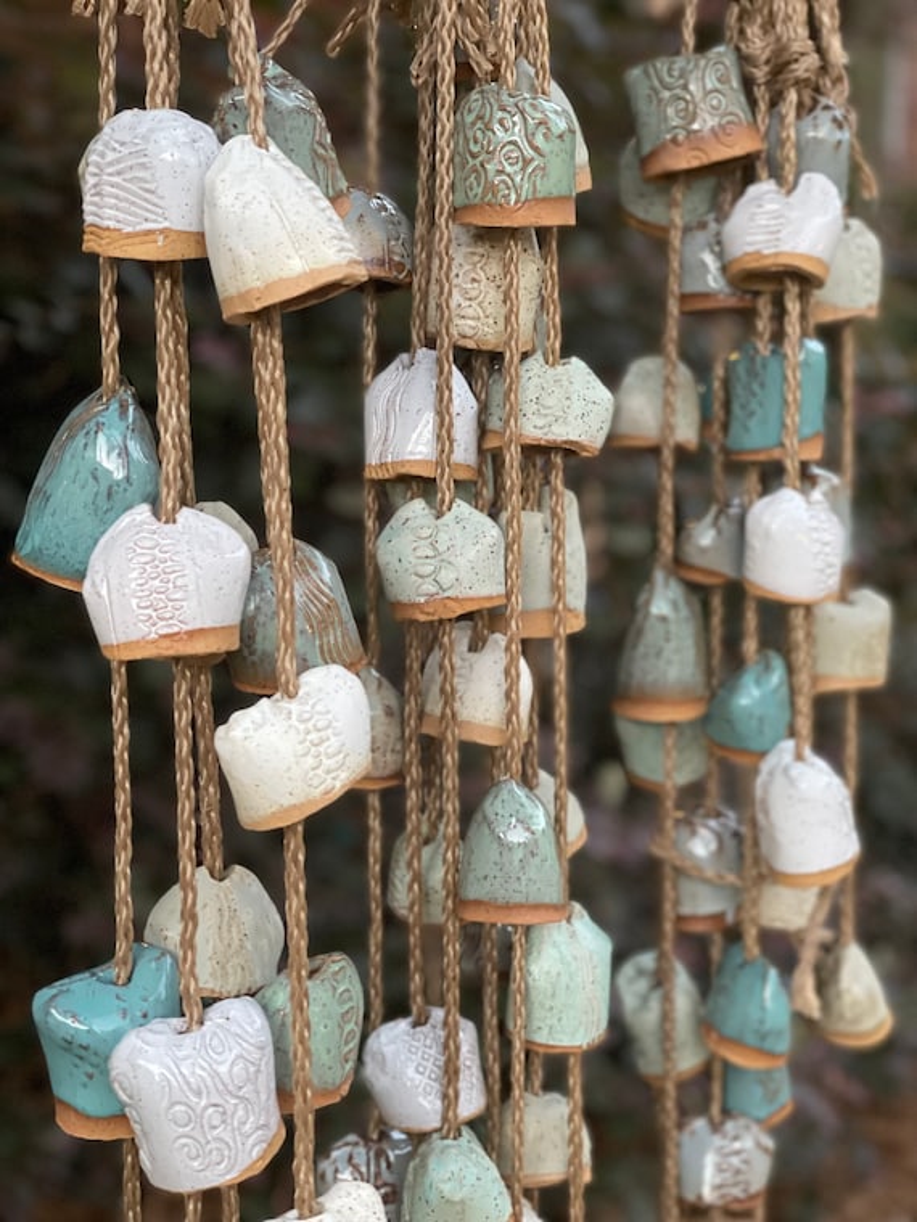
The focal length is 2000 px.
[request] So how far away from us is pixel (480, 634) in this picture in inches?
[reply] About 29.4 inches.
[request] Need depth of the teal glazed bell at (87, 486) from the camera. [inches]
[reply] It's roughly 26.3 inches from the lens.
[request] camera to pixel (777, 365) distance pls
[inches]
[reply] Somewhere near 33.2 inches.
[request] Judging from the image, how far is pixel (732, 533) from the teal glazed bell at (87, 486) in inches?
[reply] That's roughly 12.8 inches.
[request] Distance of pixel (84, 560) from the lens in inches?
[reply] Somewhere near 26.5 inches.
